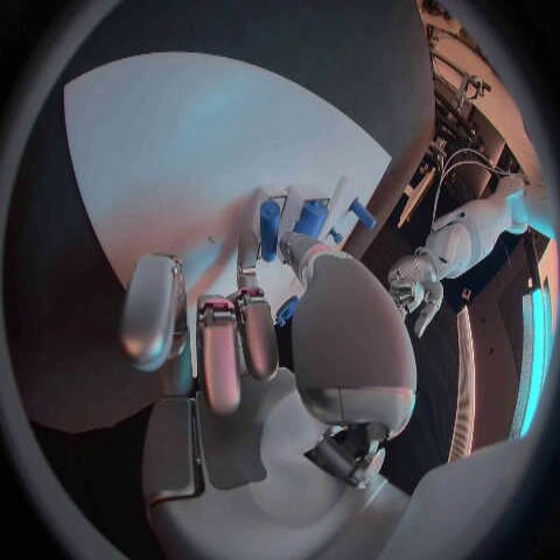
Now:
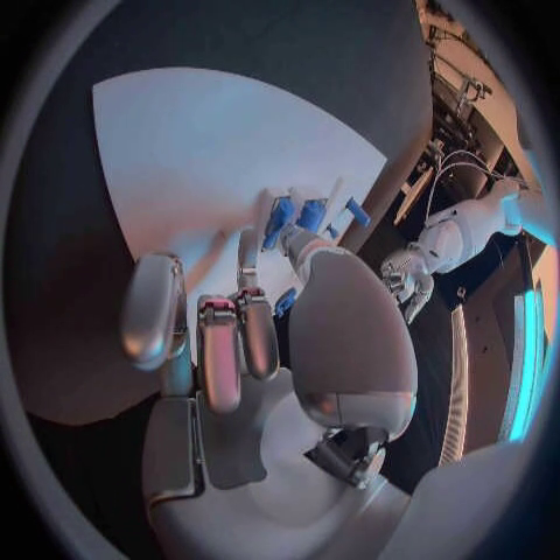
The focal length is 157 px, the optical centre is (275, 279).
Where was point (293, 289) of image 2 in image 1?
[294, 297]
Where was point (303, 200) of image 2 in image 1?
[303, 199]
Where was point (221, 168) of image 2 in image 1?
[205, 164]
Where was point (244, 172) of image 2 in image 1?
[233, 168]
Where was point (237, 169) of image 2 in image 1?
[224, 165]
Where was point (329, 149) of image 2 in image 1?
[330, 144]
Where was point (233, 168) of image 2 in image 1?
[220, 164]
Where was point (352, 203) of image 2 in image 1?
[357, 204]
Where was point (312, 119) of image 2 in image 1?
[309, 108]
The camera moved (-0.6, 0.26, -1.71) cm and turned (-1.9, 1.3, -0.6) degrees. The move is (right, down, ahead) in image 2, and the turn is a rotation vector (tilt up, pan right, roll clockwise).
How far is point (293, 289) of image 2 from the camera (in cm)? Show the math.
Match in image 1: (294, 297)
Lens distortion: small
Without the rotation = (294, 297) rotated by (1.9, -1.3, 0.6) degrees = (290, 292)
Disparity in x = 290 - 293 = -3 px, too small to triangulate
Depth ≈ 37.3 cm
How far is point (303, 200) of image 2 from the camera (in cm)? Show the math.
Match in image 1: (303, 199)
Lens distortion: too large to triangulate
Depth ≈ 14.1 cm
